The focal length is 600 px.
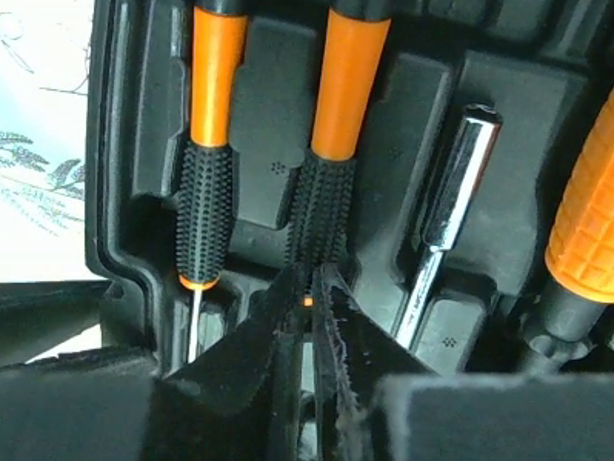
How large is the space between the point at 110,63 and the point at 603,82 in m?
0.104

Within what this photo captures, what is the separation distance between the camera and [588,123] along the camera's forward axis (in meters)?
0.126

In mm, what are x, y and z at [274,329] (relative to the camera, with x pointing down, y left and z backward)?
(16, 5, -97)

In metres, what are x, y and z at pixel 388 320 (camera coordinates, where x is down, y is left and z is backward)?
(0.023, -0.021, -0.157)

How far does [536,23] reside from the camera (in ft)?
0.408

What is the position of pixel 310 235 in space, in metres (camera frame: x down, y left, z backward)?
(0.001, -0.001, -0.141)

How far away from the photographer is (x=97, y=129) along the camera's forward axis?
136 mm

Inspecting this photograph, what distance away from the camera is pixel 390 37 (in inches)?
4.83

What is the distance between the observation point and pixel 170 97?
135mm

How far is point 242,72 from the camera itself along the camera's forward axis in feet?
0.422

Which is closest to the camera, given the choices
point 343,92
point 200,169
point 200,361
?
point 200,361

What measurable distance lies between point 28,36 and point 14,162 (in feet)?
0.147

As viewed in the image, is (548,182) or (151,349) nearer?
(548,182)

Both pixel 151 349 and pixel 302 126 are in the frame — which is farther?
pixel 151 349

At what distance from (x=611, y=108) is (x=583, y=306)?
4.4 cm

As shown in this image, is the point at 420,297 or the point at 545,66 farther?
the point at 420,297

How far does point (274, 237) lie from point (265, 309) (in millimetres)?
48

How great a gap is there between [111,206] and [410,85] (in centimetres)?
8.0

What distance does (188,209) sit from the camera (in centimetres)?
15.2

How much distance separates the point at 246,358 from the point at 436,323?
0.080 metres

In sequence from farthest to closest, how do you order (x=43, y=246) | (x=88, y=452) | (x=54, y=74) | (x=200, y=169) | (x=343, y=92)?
1. (x=43, y=246)
2. (x=54, y=74)
3. (x=200, y=169)
4. (x=343, y=92)
5. (x=88, y=452)

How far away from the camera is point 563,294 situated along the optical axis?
13.4 cm

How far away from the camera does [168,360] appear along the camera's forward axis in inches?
6.95
